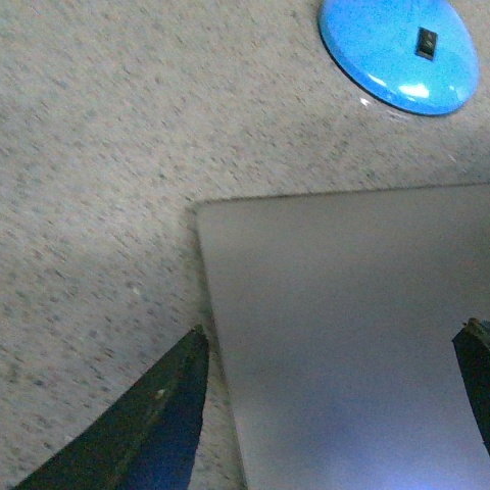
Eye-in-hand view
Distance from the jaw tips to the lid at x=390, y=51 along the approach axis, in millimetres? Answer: 235 mm.
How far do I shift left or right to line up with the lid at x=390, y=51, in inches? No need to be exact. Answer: Right by 2 in.
